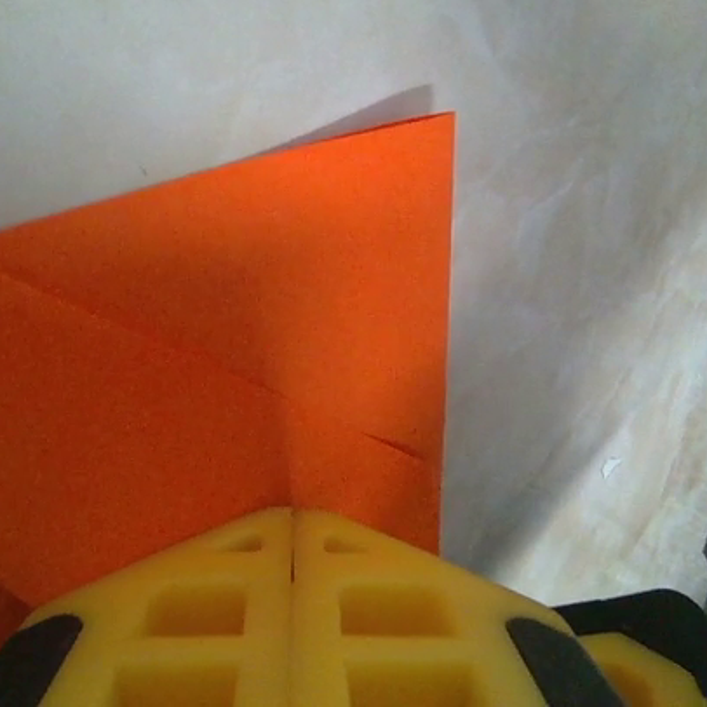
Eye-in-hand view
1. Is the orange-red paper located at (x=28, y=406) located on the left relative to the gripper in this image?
yes
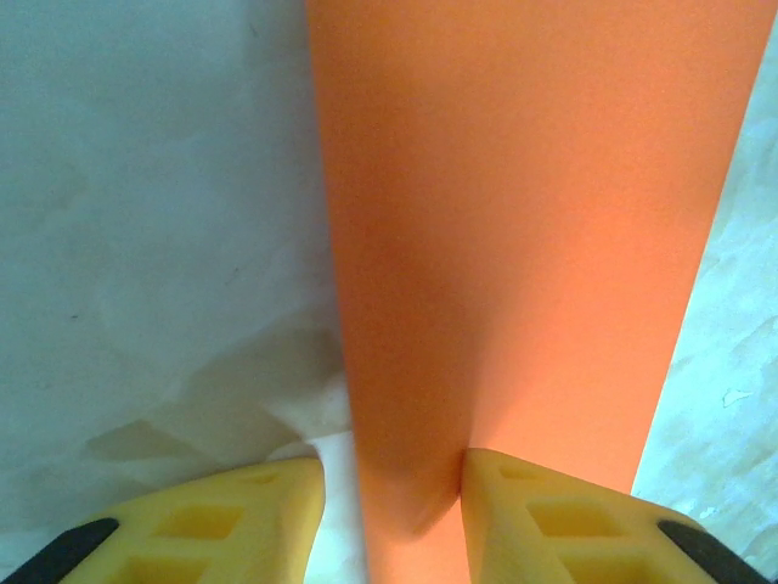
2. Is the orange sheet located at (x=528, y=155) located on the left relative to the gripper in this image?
no
